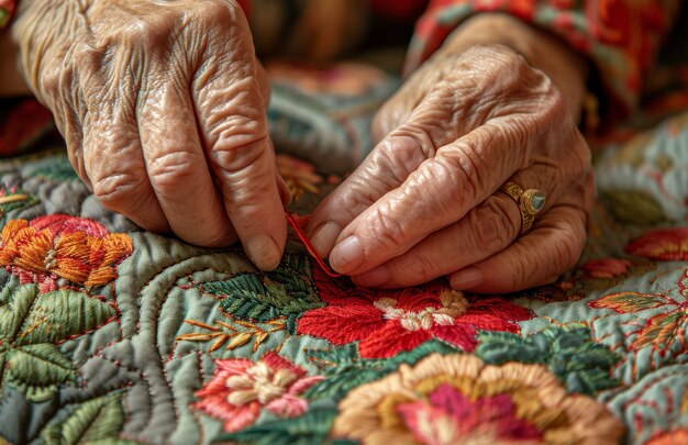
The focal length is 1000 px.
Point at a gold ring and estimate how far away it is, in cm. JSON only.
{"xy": [525, 203], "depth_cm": 32.6}
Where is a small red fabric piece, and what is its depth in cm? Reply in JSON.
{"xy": [307, 242], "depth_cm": 31.2}
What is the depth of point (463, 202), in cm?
30.7
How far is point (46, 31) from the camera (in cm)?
33.0
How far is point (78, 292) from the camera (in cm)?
28.7
